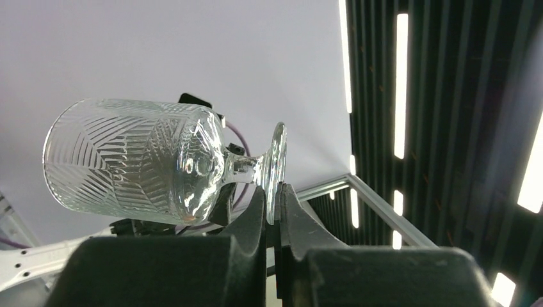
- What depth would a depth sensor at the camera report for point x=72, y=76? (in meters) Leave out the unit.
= 0.61
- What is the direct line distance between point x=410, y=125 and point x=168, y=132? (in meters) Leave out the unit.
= 2.45
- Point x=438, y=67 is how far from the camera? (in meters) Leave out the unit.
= 1.80
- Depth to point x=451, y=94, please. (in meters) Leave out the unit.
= 1.87
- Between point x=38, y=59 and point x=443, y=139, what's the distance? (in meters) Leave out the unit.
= 2.24
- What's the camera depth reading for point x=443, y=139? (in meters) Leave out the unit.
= 2.01
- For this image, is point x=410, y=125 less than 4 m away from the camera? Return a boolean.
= True
